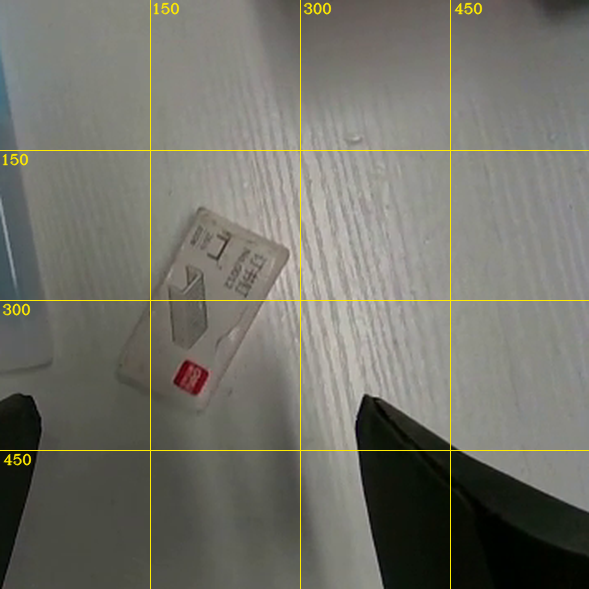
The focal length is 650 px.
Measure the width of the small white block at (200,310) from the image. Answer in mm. 30 millimeters
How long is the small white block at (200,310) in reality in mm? 55 millimeters
